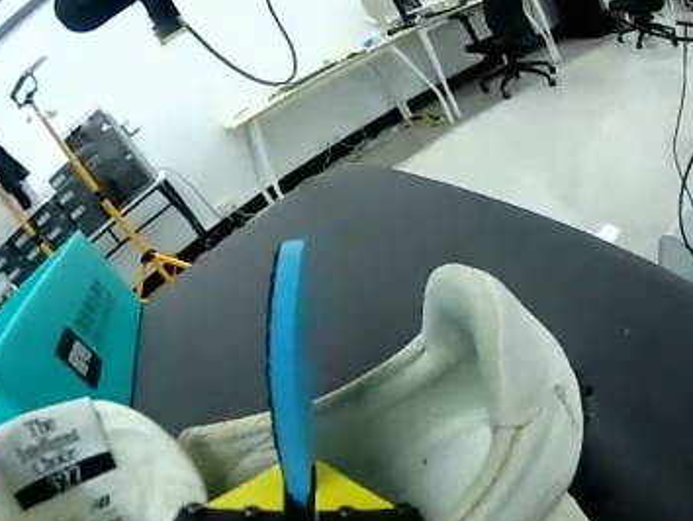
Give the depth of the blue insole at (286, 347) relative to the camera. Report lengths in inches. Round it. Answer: The depth is 4 inches.
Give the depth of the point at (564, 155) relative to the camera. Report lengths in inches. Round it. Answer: The depth is 72 inches.
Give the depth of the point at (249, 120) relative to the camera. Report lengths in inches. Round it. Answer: The depth is 102 inches.
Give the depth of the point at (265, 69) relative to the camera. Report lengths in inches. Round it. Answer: The depth is 109 inches.
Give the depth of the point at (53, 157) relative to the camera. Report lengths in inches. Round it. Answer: The depth is 91 inches.
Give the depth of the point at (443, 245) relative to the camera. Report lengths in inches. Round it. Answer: The depth is 14 inches.
